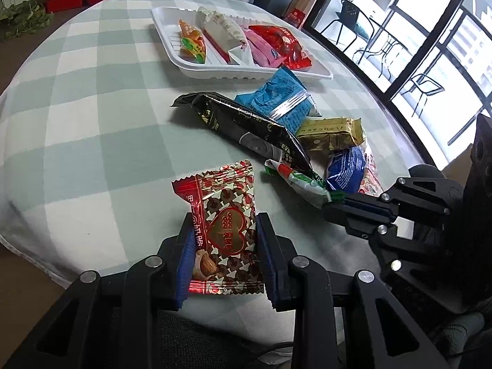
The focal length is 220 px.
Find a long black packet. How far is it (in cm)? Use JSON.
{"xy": [254, 130], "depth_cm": 18.7}
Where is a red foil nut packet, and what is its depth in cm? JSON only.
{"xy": [220, 196], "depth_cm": 11.3}
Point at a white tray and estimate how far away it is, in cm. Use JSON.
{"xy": [166, 17], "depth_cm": 30.0}
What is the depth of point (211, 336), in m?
0.108
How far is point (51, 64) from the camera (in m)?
0.191
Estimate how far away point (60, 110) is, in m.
0.164
